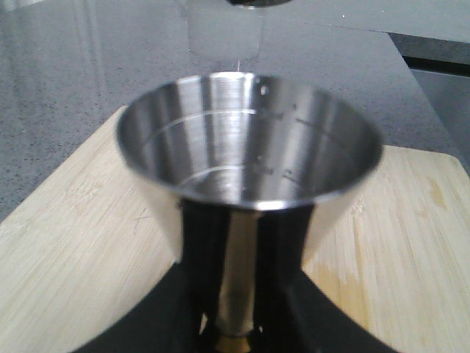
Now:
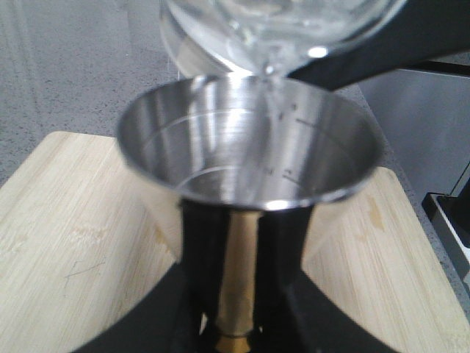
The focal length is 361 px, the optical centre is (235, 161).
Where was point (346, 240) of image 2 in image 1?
[405, 214]
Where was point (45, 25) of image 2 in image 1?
[117, 24]
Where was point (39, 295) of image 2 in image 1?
[113, 231]
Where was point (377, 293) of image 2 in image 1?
[439, 263]
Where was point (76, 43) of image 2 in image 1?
[143, 39]
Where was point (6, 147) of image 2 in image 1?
[82, 118]
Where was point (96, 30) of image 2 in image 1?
[162, 29]
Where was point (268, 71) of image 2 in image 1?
moved
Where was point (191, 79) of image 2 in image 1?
moved
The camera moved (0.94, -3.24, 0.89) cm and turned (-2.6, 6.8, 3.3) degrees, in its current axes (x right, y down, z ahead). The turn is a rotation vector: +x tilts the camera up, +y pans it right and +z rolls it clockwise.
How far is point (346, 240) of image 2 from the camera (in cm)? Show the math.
Match in image 1: (405, 214)
Lens distortion: small
Corrected for the turn = (405, 214) rotated by (2.6, -6.8, -3.3) degrees = (357, 187)
Parallax in y = 187 - 240 = -53 px
Pixels from centre = 187 - 161 = 26 px
Depth = (focal length · move down - pixels from centre · move ahead) / parallax = (361 · (-3.24) - 26 · 0.89) / (-53) = (-1169.64 - 23.14) / (-53) = -1192.78 / (-53) = 22.5 cm
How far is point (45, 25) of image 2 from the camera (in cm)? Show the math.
Match in image 1: (117, 24)
Lens distortion: small
Corrected for the turn = (117, 24) rotated by (2.6, -6.8, -3.3) degrees = (56, 6)
Parallax in y = 6 - 25 = -19 px
Pixels from centre = 6 - 161 = -155 px
Depth = (focal length · move down - pixels from centre · move ahead) / parallax = (361 · (-3.24) - (-155) · 0.89) / (-19) = (-1169.64 - (-137.95)) / (-19) = -1031.69 / (-19) = 54.3 cm
